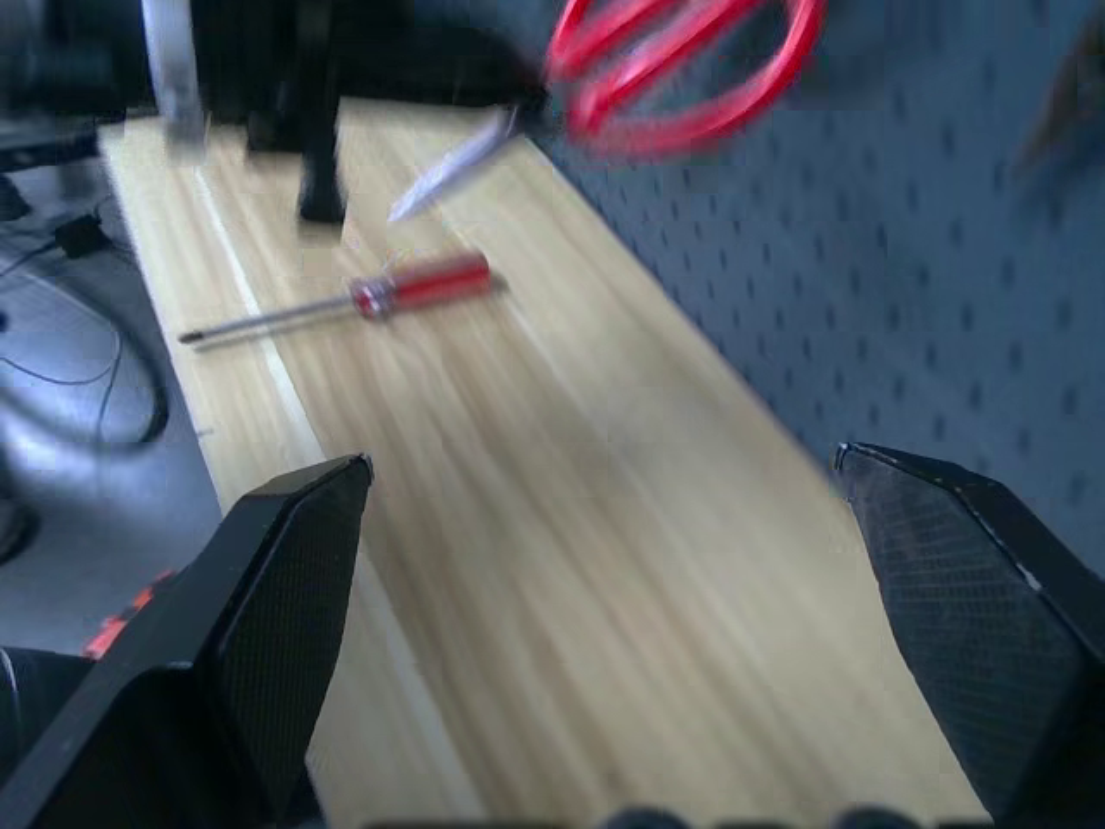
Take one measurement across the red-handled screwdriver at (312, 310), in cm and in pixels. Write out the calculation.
Real size ≈ 17.7 cm
Edge pixels: (182, 342), (489, 269)
Apparent size = √((489 - 182)² + (342 - 269)²) = 316 px
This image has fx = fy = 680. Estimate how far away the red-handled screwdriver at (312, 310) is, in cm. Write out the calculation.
Distance from the camera = focal length · real size / apparent size = 680 · 17.7 / 316 = 38.1 cm
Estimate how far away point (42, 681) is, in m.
0.342
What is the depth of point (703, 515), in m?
0.346
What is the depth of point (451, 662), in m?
0.294
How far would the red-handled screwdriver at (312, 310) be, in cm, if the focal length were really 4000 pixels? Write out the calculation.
Distance from the camera = focal length · real size / apparent size = 4000 · 17.7 / 316 = 224.1 cm
